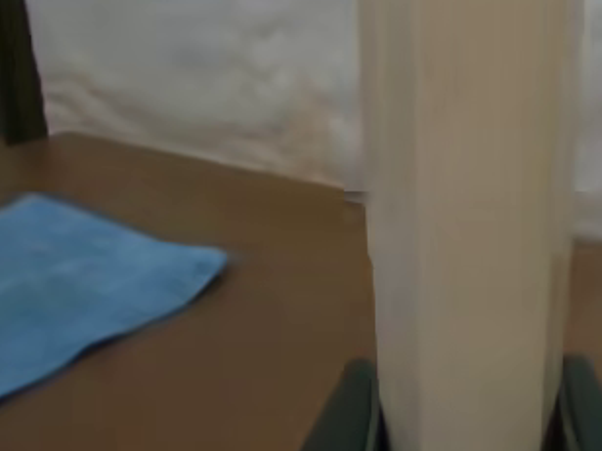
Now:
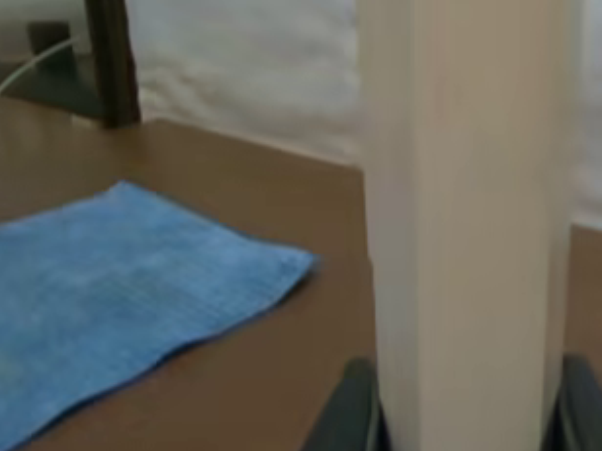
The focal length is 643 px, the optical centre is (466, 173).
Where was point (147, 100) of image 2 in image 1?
[54, 114]
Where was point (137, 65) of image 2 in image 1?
[43, 79]
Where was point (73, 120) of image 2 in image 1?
out of view
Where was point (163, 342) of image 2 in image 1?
[78, 341]
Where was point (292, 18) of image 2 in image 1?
[202, 30]
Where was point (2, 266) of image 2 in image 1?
out of view
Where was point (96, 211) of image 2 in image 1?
[4, 224]
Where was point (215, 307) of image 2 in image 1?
[131, 306]
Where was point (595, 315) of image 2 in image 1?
hidden
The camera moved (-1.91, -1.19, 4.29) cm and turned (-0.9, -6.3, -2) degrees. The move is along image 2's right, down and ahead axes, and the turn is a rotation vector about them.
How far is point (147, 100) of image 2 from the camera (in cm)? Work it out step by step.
Match in image 1: (54, 114)
Lens distortion: small
Corrected for the turn = (54, 114) rotated by (0.9, 6.3, 2) degrees = (149, 95)
Shift in y = 95 - 100 = -5 px, too small to triangulate
Depth: about 91.6 cm
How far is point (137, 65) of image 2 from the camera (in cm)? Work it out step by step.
Match in image 1: (43, 79)
Lens distortion: small
Corrected for the turn = (43, 79) rotated by (0.9, 6.3, 2) degrees = (140, 62)
Shift in x = 140 - 137 = 3 px, too small to triangulate
Depth: about 90.8 cm
